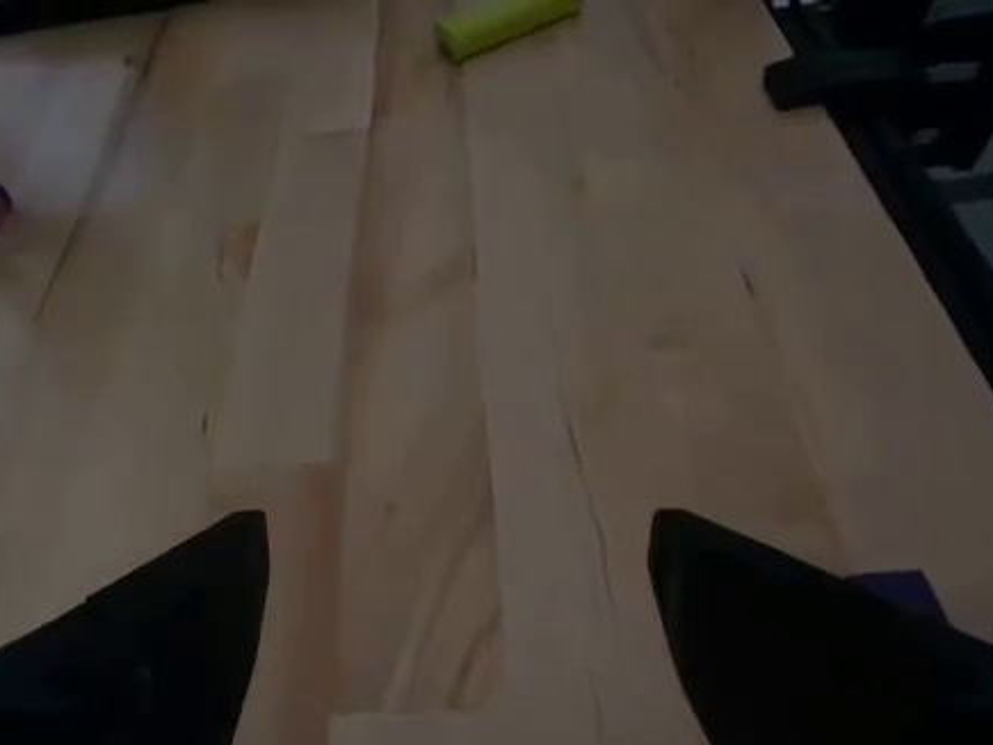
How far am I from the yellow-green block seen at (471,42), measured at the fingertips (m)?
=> 0.336
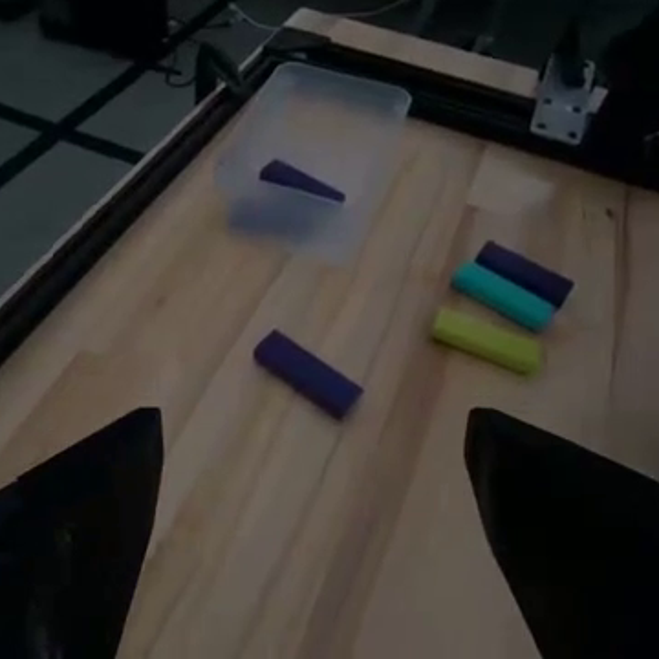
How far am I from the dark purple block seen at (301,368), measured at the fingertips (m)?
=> 0.287
